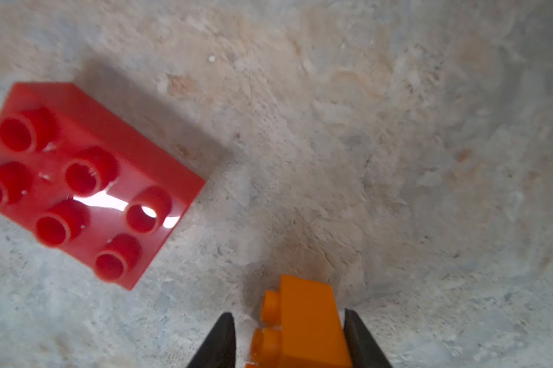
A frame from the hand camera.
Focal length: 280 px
### Give the straight-line distance between the orange lego brick and the tool tip.
Approx. 2.2 centimetres.

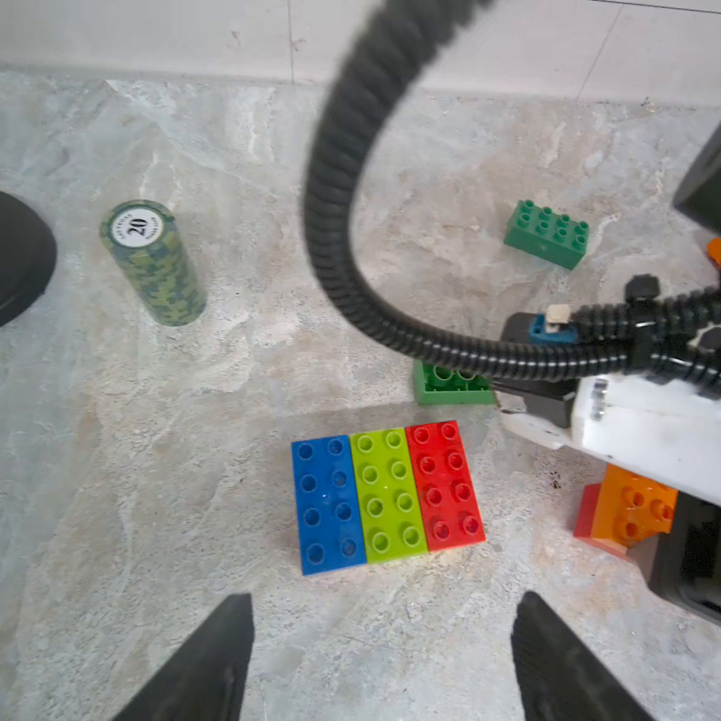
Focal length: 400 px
### Give the straight-line distance between the green patterned cylinder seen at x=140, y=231 and the tool tip.
Approx. 22.2 centimetres.

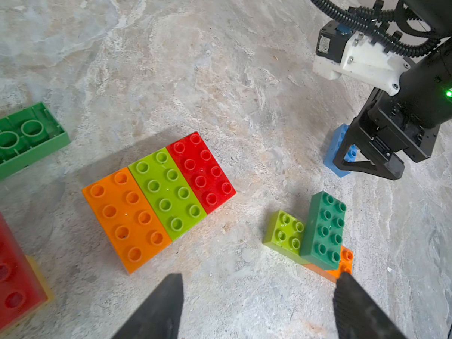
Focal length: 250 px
### Give the straight-line distance between the blue lego brick seen at x=333, y=149 and the tool tip.
Approx. 24.9 centimetres.

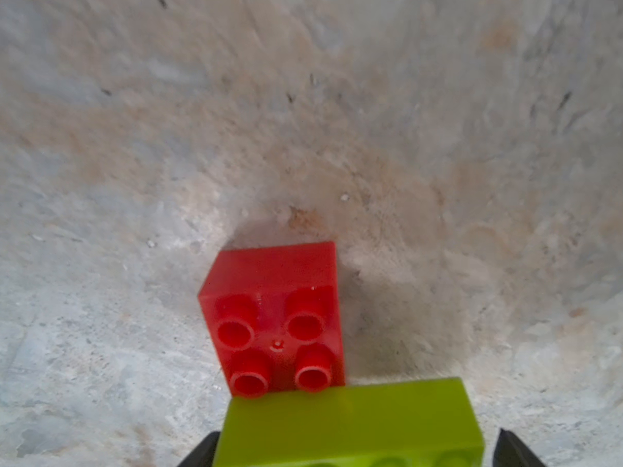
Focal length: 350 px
### Give the straight-line distance between the lime brick seen at x=334, y=459 and the tool tip.
Approx. 1.8 centimetres.

